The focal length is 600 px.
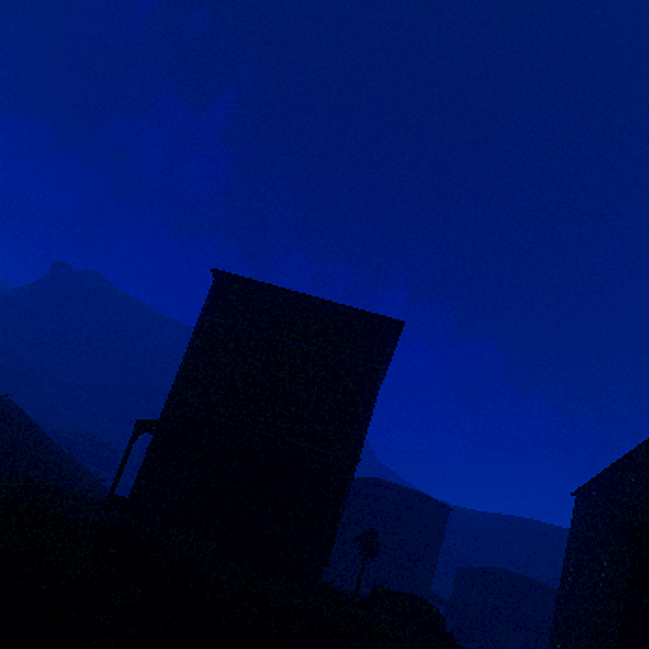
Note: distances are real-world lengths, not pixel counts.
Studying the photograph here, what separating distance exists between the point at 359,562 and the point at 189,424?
96.5 feet

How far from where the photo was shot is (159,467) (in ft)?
74.5

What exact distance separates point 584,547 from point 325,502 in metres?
14.0

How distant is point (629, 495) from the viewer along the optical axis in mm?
23302

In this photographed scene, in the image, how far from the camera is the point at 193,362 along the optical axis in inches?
960

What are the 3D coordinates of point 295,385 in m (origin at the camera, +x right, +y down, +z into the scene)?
(-1.21, 2.47, 24.11)

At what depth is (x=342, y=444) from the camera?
23.2m

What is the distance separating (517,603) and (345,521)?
634 inches

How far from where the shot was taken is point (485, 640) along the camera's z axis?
47.8m

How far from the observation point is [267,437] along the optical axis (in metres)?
23.2

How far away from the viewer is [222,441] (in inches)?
897

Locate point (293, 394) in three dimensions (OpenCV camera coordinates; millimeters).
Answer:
(-1281, 2829, 23957)

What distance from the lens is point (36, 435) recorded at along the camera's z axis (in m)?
39.7

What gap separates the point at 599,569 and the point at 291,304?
16887 mm

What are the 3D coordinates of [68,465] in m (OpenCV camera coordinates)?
(-18.00, 9.79, 40.19)

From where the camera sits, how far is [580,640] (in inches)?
954
